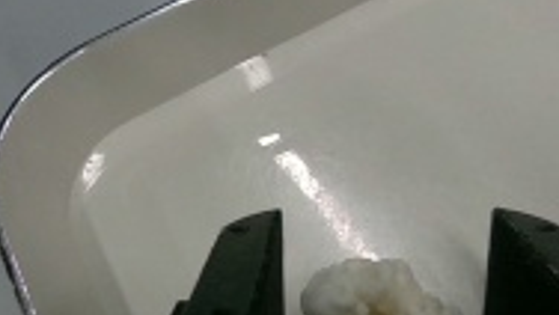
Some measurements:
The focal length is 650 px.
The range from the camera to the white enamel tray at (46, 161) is 13.2 cm.
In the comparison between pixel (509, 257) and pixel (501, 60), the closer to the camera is pixel (509, 257).
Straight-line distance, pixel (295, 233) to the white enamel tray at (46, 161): 5.2 cm.
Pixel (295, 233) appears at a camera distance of 12.2 cm.
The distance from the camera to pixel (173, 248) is 12.5 cm.
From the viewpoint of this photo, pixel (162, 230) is 12.7 cm away.
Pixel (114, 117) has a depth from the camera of 14.3 cm.
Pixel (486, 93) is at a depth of 13.5 cm.
